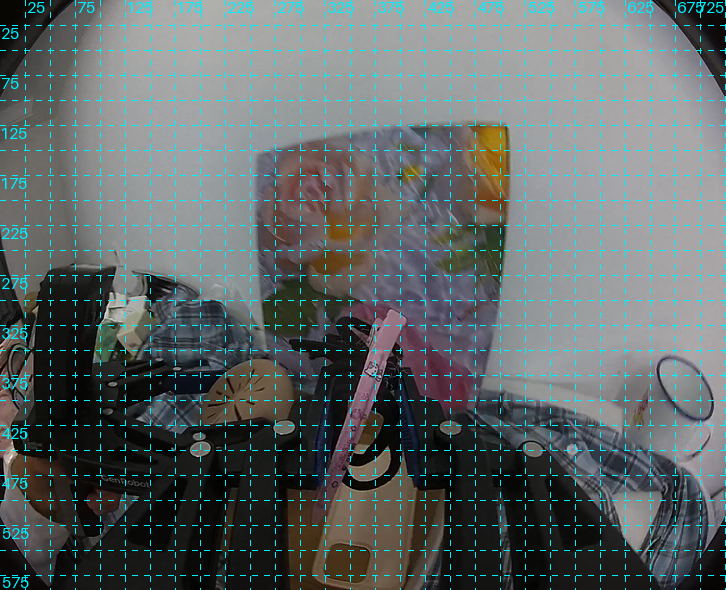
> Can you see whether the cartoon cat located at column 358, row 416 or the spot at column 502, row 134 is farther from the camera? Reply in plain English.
The spot at column 502, row 134 sits farther back.
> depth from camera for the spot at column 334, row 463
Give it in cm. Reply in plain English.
Close to 8.4 centimetres.
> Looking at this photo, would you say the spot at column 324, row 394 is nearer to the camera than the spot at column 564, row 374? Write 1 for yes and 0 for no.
1
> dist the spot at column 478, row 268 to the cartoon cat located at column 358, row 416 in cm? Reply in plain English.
18.2 centimetres or so.
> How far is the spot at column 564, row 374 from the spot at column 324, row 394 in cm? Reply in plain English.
About 34.1 centimetres.
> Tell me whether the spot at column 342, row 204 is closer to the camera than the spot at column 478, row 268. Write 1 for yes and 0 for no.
0
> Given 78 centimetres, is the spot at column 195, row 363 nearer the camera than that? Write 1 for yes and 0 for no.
1
